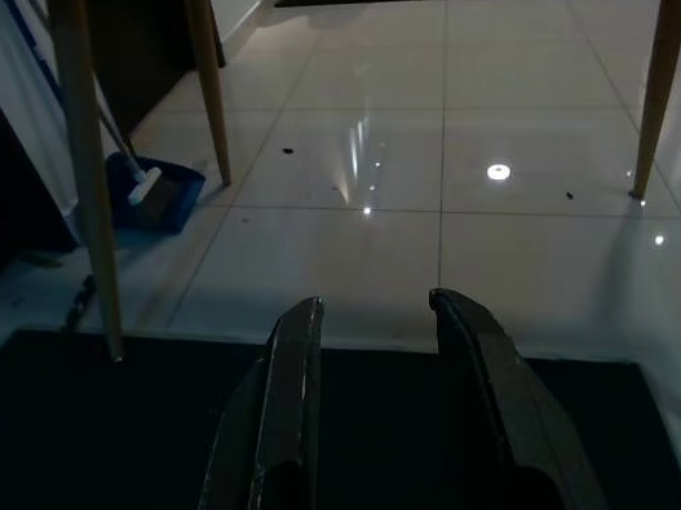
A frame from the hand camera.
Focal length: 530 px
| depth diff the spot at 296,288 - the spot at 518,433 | 1.098 m |
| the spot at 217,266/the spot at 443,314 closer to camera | the spot at 443,314 |
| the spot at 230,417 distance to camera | 0.080 m |
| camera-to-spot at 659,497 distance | 0.780 m |
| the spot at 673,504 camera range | 0.773 m |
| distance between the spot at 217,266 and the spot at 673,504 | 0.962 m |
